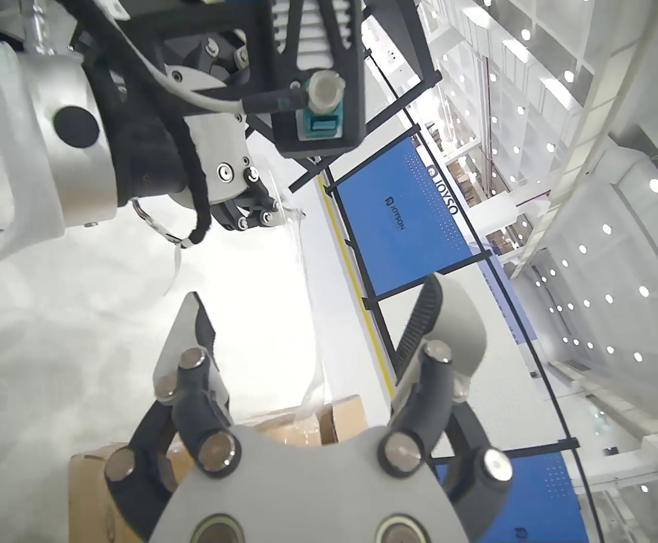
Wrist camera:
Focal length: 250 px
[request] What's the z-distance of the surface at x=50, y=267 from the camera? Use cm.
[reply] 25.9 centimeters
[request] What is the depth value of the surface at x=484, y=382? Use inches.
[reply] 72.6 inches
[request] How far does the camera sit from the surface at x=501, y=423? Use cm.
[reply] 173.7 centimeters
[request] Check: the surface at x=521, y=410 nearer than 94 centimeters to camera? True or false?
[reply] false
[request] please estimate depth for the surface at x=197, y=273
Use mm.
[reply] 401 millimeters
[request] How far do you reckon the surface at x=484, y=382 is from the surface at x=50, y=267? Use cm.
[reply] 237.2 centimeters
